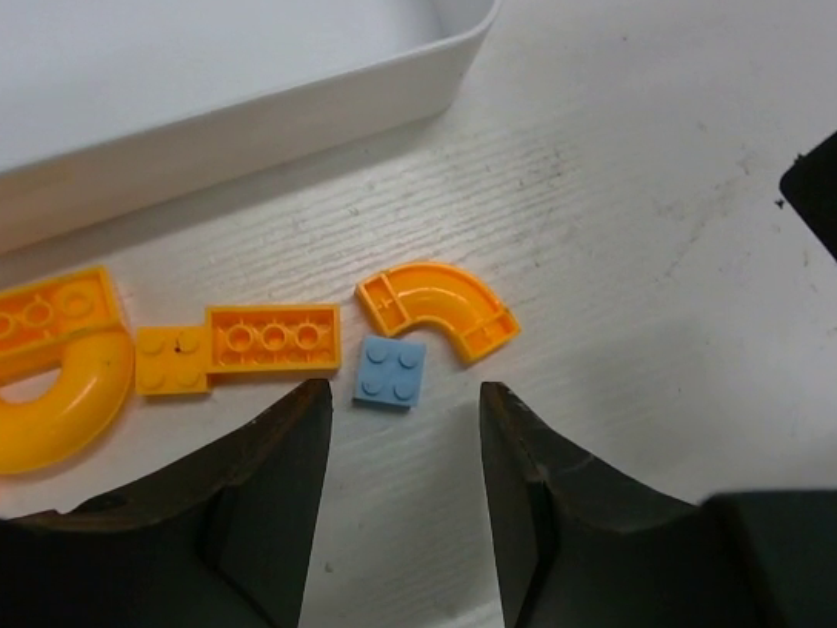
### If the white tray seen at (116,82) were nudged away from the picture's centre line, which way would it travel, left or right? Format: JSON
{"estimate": "left"}

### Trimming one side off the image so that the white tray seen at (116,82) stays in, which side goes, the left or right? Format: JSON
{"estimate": "right"}

